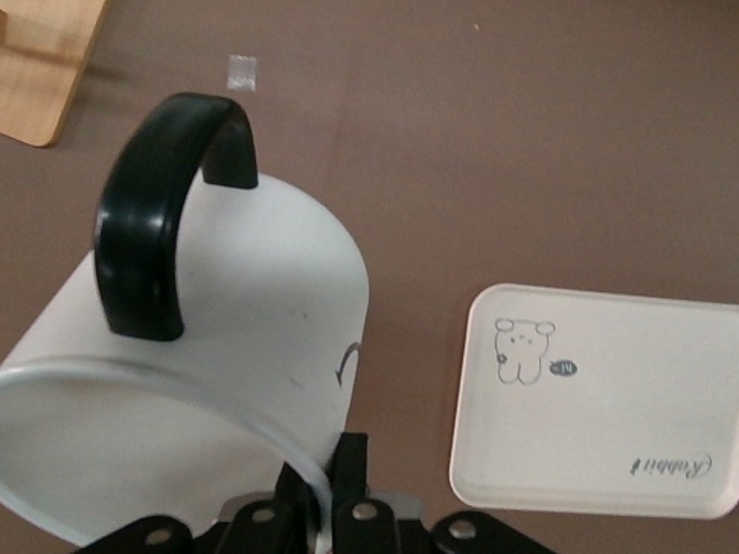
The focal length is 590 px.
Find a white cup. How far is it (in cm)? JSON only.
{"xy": [99, 428], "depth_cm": 17.6}
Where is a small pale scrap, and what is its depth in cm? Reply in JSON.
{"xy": [243, 69], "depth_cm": 51.7}
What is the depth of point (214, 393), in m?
0.115
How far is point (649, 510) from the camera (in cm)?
58.8
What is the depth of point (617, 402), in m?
0.577
